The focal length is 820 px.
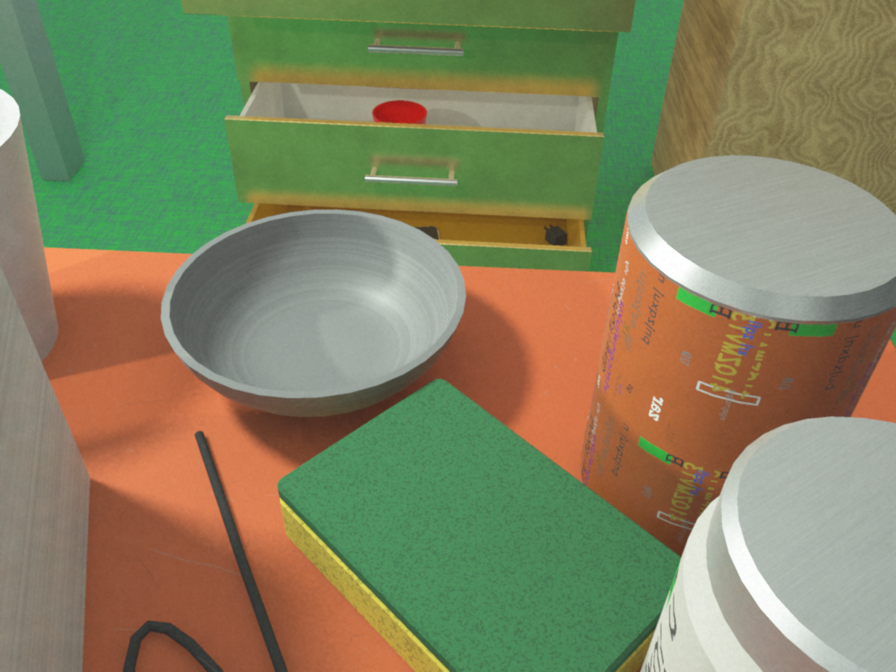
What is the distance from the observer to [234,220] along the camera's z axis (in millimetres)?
1630

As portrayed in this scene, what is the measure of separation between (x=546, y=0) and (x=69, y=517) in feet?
3.069

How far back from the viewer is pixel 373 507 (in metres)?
0.243

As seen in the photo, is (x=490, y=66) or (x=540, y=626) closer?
(x=540, y=626)

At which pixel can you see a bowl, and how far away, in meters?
(313, 310), 0.347 meters

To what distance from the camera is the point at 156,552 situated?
261 mm

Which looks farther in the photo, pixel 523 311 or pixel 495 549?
pixel 523 311

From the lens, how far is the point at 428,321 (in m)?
0.329

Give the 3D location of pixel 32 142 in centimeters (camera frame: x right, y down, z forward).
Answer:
(-84.7, -39.5, 166.8)

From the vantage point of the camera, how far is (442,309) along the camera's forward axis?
1.064 ft

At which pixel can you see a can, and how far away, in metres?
(732, 327), 0.195 metres

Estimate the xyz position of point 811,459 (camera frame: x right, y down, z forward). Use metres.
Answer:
(0.061, 0.021, 0.138)

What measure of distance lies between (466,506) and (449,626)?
3.9 centimetres

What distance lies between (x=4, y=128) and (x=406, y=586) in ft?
0.735

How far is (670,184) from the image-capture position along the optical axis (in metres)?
0.225

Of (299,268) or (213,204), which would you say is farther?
(213,204)

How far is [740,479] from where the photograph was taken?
5.29 inches

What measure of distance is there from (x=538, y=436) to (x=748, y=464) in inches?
6.54

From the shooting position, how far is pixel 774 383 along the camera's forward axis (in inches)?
7.93
